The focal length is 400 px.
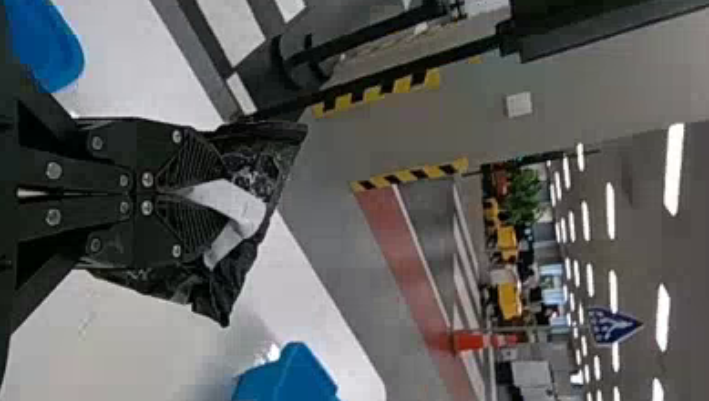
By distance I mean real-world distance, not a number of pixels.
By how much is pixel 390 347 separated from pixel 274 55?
2341 mm

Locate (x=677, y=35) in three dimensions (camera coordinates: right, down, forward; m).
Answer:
(1.522, -0.780, 1.854)

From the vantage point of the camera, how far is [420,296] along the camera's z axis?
4085 mm

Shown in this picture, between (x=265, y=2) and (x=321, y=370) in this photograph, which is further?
(x=265, y=2)

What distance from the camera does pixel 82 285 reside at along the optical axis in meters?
0.299

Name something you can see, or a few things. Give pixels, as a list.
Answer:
- held black packet (261, 170)

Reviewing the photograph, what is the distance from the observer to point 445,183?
6362mm

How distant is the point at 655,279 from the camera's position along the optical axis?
16.548ft

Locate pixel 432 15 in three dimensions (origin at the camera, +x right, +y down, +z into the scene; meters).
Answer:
(0.410, -0.971, 2.047)

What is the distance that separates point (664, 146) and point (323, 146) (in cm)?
402.9

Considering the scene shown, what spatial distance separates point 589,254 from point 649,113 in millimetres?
7283

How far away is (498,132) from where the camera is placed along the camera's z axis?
2.322 metres

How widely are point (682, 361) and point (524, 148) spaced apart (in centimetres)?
408.5

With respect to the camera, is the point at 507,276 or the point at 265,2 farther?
the point at 507,276

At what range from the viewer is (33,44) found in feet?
0.779

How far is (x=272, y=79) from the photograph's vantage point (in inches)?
83.17

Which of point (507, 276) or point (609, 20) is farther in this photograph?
point (507, 276)

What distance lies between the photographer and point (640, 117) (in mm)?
2110
